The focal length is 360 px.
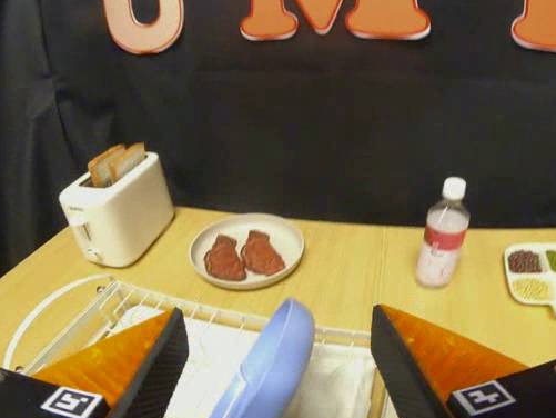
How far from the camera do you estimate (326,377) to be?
36.9 cm

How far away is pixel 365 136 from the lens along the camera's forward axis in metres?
0.633

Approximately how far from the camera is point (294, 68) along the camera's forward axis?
606 mm

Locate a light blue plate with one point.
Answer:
(258, 384)

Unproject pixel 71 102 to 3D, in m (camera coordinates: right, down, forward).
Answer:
(-0.563, -0.312, 0.833)

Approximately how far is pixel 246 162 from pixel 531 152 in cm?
57.0

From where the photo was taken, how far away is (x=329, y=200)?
2.423ft

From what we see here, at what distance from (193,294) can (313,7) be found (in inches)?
22.27

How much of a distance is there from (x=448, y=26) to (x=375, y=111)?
0.217 metres

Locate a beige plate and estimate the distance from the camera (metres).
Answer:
(246, 251), 0.574 metres

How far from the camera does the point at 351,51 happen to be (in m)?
0.553

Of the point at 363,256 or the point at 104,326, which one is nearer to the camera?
the point at 104,326

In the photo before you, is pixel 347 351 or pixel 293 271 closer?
pixel 347 351

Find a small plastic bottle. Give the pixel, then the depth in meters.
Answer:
(444, 234), 0.419 meters

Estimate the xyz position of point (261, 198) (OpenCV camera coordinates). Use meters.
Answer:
(-0.037, -0.026, 0.803)

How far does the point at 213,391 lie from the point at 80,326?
18.1cm

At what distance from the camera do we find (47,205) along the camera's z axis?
86.4 cm

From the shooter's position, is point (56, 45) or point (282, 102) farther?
point (56, 45)

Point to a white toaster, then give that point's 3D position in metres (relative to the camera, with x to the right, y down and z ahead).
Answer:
[118, 208], at (-0.246, 0.005, 0.525)

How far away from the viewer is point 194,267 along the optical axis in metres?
0.535

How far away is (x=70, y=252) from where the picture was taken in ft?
1.976
